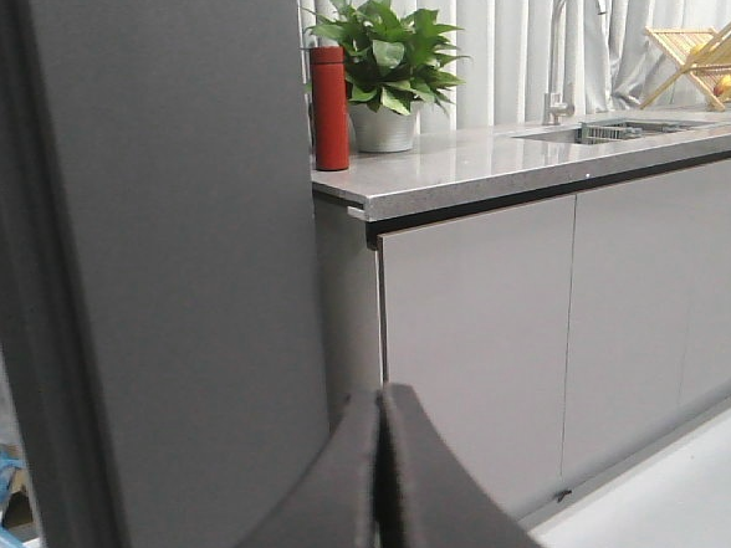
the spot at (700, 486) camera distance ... 1.532 metres
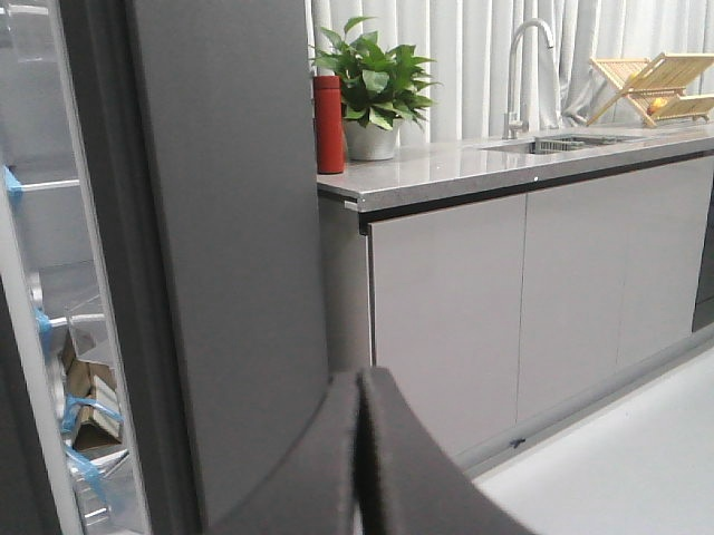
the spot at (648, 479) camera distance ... 1.450 metres
